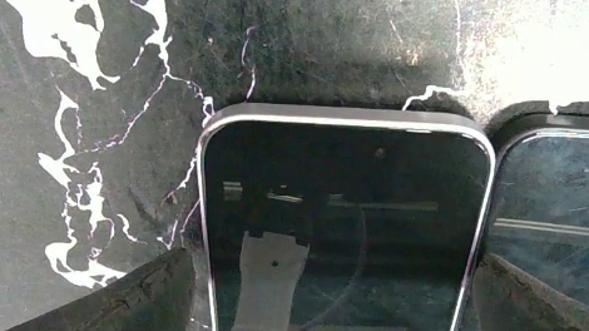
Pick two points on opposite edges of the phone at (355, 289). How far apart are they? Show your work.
Actual size ≈ 7.2 cm
Endpoints: (208, 287), (465, 292)
Size in pixels = √((465 − 208)² + (292 − 287)²) = 257 px
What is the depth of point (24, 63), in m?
0.121
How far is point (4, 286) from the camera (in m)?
0.156
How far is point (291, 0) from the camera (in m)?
0.117
